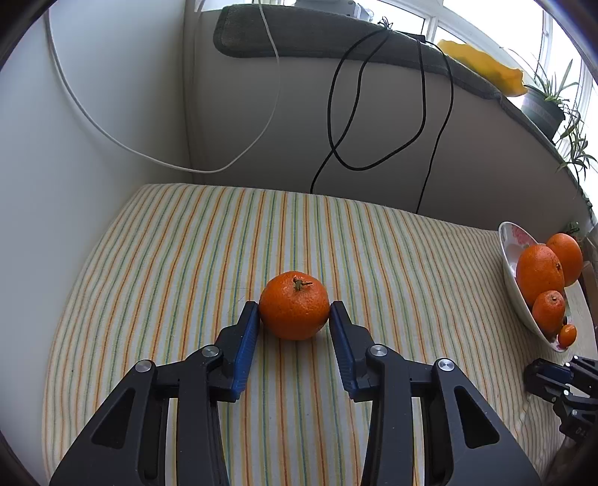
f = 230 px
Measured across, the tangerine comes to 1.4 in.
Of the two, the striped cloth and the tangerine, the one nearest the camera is the tangerine.
